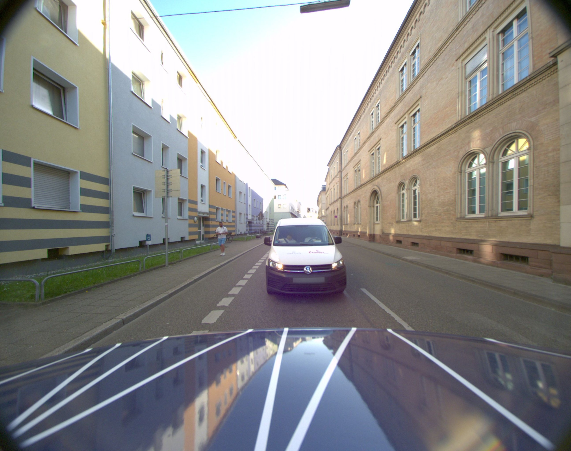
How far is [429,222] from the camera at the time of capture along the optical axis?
10690mm

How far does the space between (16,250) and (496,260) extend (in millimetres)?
14386

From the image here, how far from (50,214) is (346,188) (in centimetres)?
2802

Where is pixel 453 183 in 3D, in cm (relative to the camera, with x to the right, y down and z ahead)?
(749, -200, 903)

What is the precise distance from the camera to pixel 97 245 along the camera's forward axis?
7.33 meters

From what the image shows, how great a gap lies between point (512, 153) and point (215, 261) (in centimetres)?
1194

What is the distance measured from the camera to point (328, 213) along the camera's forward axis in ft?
154

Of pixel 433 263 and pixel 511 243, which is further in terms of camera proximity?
pixel 433 263

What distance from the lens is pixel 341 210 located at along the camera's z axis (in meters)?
31.1

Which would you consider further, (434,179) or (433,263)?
(434,179)

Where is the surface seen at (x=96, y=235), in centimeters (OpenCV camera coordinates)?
(-696, 28, 735)

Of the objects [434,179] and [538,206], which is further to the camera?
[434,179]

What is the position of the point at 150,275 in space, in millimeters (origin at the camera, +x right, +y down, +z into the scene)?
(-4402, 1542, 6477)

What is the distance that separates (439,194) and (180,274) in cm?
1199

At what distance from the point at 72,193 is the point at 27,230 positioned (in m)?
1.75

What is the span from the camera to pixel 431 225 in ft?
34.5

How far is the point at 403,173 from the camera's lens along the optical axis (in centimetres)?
1321

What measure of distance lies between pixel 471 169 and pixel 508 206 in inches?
89.2

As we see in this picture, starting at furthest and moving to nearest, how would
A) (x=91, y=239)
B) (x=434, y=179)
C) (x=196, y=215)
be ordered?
(x=196, y=215) > (x=434, y=179) > (x=91, y=239)

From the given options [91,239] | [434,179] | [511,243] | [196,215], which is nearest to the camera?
[511,243]

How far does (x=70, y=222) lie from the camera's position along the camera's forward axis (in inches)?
255

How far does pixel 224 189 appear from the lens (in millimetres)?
20843

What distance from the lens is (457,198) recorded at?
28.8 feet
